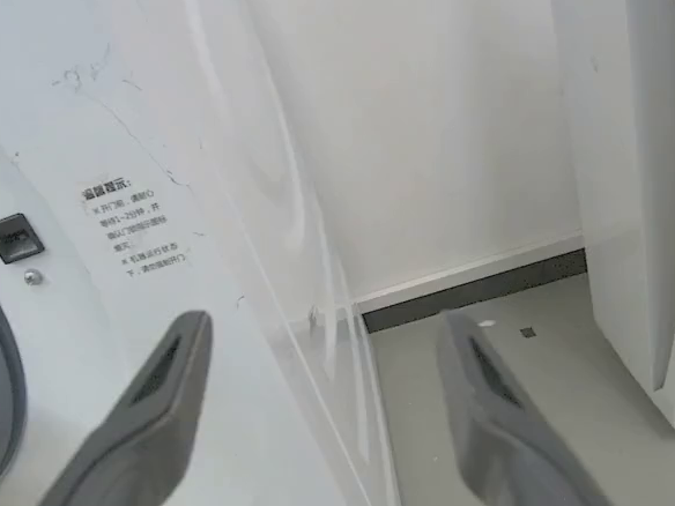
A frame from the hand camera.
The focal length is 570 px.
Operator: Point to a washing machine.
Robot: column 132, row 117
